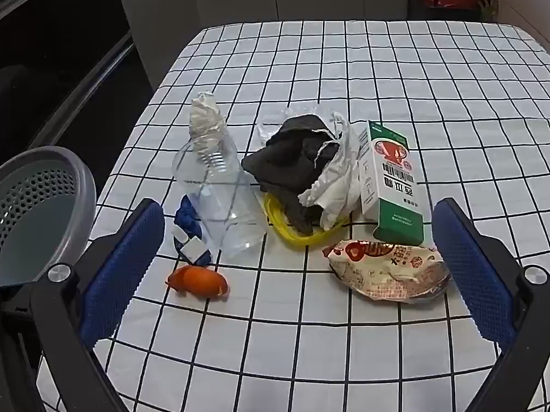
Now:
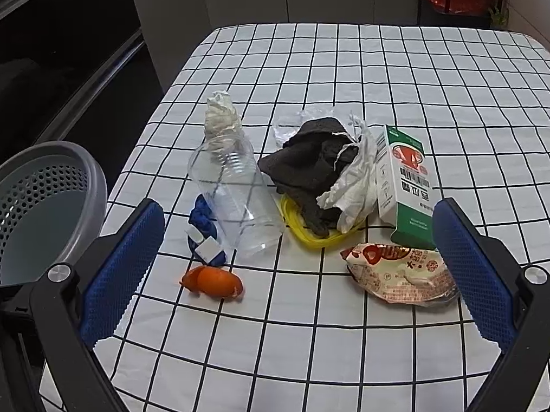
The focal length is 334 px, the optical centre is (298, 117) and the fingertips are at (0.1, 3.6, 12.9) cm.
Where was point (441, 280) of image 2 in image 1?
[426, 276]
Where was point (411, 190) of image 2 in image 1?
[394, 185]
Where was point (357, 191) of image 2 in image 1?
[339, 188]
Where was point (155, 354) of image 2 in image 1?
[144, 353]
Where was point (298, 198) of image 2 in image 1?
[281, 196]
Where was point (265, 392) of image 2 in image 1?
[252, 390]
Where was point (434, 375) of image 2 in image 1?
[421, 372]
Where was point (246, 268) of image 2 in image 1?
[231, 267]
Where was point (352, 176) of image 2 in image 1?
[333, 173]
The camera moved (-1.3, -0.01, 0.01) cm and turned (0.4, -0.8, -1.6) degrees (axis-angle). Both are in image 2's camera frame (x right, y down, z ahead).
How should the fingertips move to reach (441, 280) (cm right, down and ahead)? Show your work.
In image 1: (426, 276)
Lens distortion: too large to triangulate
Depth by eye: about 21.6 cm
Right of the camera: about 11.0 cm
Down from the camera: about 12.4 cm
From the fingertips = (right, down, depth) - fingertips = (11.0, 12.4, 21.6) - (0.1, 3.6, 12.9) = (10.9, 8.8, 8.7) cm
Would the fingertips close on that exact spot? no
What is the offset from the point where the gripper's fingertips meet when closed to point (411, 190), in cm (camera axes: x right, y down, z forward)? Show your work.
In image 1: (394, 185)
Lens distortion: too large to triangulate
Depth by eye: about 26.9 cm
Right of the camera: about 9.7 cm
Down from the camera: about 6.2 cm
From the fingertips = (right, down, depth) - fingertips = (9.7, 6.2, 26.9) - (0.1, 3.6, 12.9) = (9.6, 2.6, 14.0) cm
Would the fingertips close on that exact spot? no
